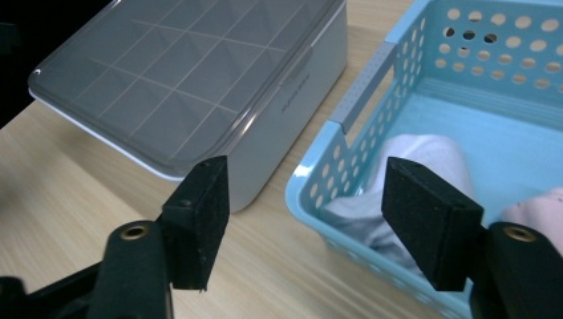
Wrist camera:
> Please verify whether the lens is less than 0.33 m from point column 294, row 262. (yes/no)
Yes.
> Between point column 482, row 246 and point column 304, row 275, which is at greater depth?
Point column 304, row 275.
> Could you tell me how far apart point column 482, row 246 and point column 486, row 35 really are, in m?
0.228 m.
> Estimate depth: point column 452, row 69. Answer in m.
0.260 m.
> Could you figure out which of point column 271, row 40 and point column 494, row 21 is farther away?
Point column 271, row 40.
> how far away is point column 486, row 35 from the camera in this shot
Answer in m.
0.226 m.
